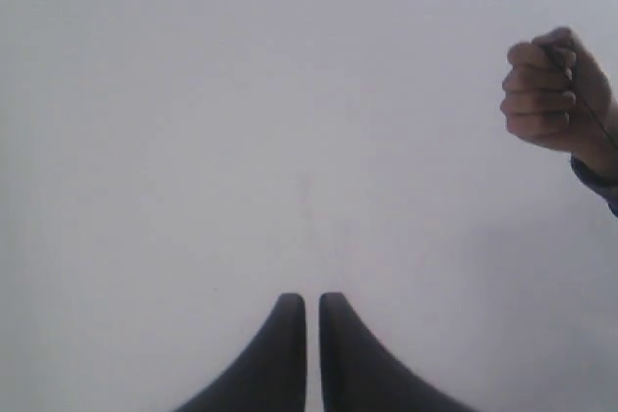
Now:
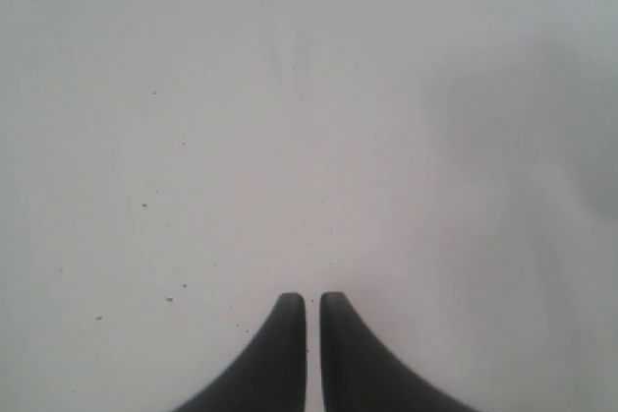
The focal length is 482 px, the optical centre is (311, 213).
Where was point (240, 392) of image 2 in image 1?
on the gripper
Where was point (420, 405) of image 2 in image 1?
on the gripper
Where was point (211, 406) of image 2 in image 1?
on the gripper
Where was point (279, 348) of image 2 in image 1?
on the gripper
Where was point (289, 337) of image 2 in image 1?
on the gripper
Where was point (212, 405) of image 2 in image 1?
on the gripper
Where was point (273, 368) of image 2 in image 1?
on the gripper
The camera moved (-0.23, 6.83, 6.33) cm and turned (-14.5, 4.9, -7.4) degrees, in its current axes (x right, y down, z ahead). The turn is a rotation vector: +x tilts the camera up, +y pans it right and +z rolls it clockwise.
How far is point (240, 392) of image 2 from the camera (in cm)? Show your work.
In image 1: it moves with the camera, so can't triangulate
Estimated depth ≈ 7.1 cm
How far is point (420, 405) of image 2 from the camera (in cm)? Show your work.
In image 1: it moves with the camera, so can't triangulate
Estimated depth ≈ 6.5 cm
